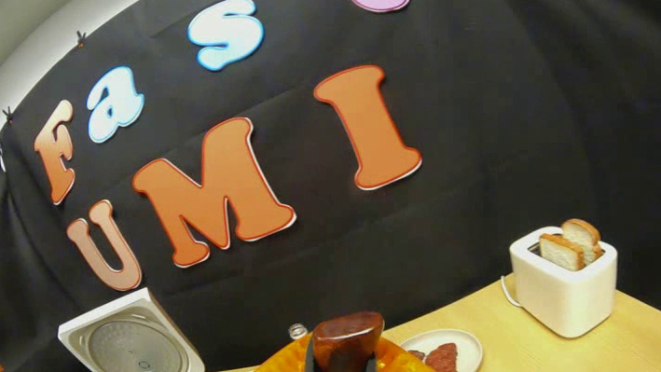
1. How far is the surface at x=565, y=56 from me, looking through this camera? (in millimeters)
Around 530 mm.
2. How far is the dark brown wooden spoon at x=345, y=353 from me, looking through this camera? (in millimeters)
Around 102 mm.
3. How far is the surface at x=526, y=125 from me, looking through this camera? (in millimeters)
Around 633 mm.
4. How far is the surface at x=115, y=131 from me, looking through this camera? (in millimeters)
Around 659 mm.
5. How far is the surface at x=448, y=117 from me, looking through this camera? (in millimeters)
Around 644 mm.
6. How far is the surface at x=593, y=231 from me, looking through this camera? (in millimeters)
Around 315 mm.
